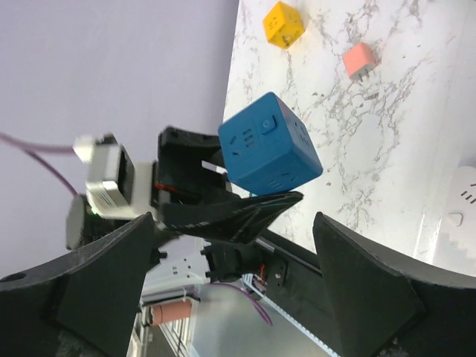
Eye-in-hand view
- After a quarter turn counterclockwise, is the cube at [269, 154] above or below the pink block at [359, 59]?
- below
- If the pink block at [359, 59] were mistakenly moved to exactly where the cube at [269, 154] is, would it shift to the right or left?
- left
